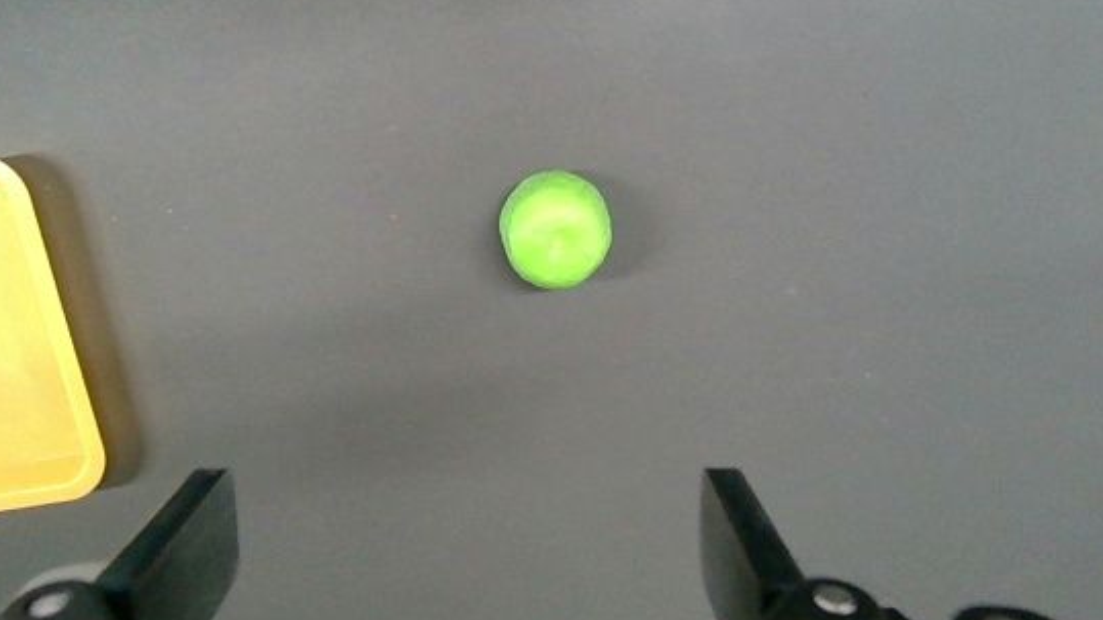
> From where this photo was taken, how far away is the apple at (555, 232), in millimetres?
509 mm
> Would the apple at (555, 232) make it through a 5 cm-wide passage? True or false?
False
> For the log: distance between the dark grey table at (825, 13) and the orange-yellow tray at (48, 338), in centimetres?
61.8 cm
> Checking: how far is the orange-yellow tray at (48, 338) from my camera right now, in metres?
0.601 m
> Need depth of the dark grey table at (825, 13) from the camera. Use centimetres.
54.1 cm
